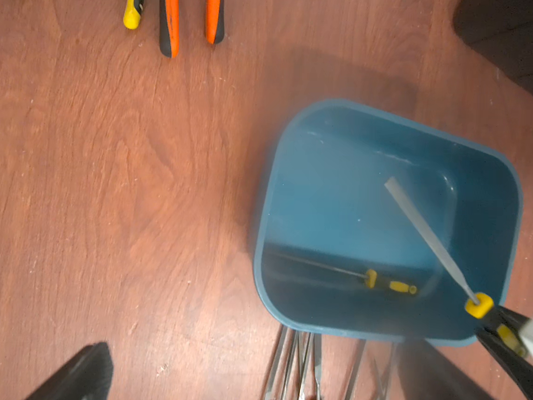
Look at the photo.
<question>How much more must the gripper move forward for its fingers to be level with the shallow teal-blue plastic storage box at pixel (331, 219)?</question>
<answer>~19.4 centimetres</answer>
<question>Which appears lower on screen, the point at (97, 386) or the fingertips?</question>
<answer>the point at (97, 386)</answer>
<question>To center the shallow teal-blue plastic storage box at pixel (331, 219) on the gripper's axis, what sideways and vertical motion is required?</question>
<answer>right by 7.2 centimetres, down by 9.2 centimetres</answer>
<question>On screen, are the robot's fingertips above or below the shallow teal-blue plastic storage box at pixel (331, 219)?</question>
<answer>below</answer>
